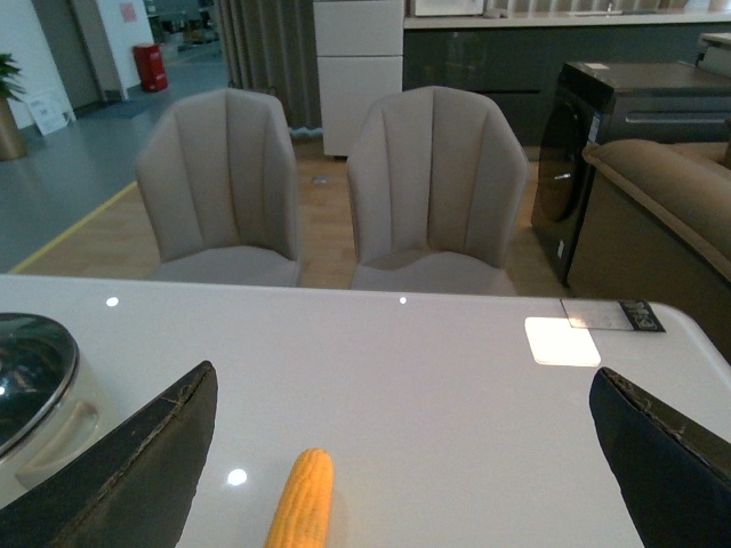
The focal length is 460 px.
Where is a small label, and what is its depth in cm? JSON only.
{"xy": [637, 311], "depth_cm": 70.4}
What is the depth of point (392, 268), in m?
1.343
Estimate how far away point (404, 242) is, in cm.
134.3
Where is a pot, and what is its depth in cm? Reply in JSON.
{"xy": [57, 410], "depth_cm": 37.6}
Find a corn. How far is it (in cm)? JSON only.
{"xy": [303, 510], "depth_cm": 37.9}
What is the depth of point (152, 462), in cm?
7.4
